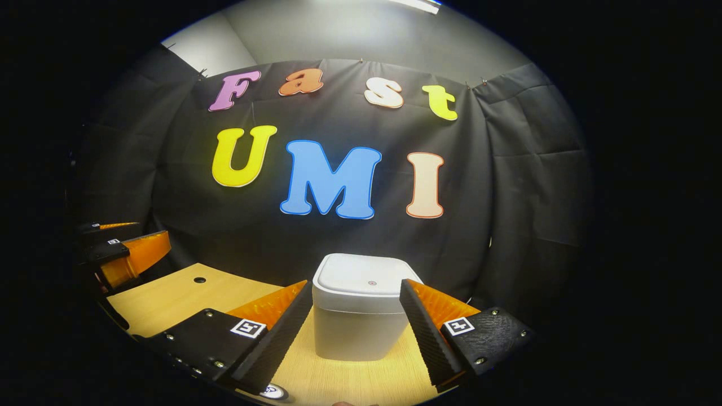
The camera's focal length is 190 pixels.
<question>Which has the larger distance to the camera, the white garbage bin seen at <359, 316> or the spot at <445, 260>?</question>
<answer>The spot at <445, 260>.</answer>
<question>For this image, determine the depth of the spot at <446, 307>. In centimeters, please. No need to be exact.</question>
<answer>About 9 cm.</answer>
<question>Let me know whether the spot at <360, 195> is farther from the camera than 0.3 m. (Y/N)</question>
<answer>Y.</answer>
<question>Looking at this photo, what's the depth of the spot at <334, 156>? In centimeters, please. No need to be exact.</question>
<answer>About 64 cm.</answer>
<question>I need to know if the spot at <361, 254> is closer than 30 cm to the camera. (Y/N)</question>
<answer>N.</answer>
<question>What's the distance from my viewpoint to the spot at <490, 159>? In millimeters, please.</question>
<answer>About 691 mm.</answer>
